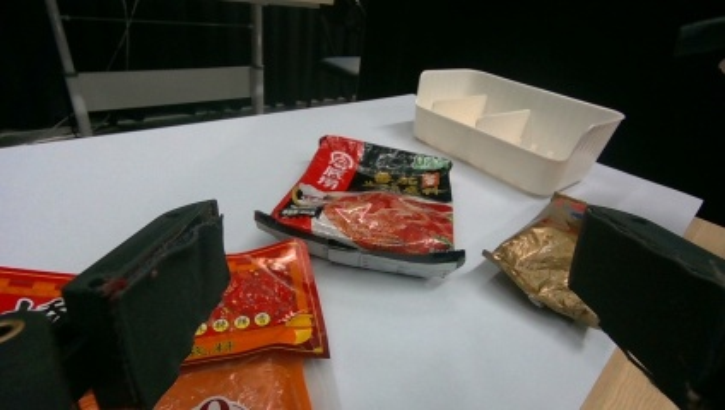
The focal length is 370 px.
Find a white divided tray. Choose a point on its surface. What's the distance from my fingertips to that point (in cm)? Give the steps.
Where the fingertips would meet: at (394, 230), depth ≈ 11.4 cm
White divided tray: at (529, 134), depth ≈ 53.2 cm
Forward = object depth - fingertip depth = 53.2 - 11.4 = 41.8 cm
Right of the fingertips ≈ 23.0 cm
Down from the fingertips ≈ -11.0 cm
Straight-line distance = sqrt(forward^2 + right^2 + down^2) = sqrt(41.8^2 + 23.0^2 + (-11.0)^2) = 49.0 cm
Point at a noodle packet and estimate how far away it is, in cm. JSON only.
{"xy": [366, 207], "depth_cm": 28.8}
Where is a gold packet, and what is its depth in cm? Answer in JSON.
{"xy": [532, 257], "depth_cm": 28.0}
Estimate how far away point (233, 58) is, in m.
2.102
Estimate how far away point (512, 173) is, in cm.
43.3
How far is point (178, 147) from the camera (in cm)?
42.4
